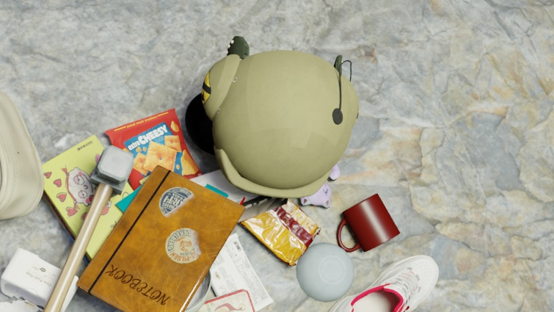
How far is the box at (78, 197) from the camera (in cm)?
109.1
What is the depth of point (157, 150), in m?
1.140
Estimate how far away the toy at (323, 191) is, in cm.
122.7
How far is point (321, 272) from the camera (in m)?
1.161
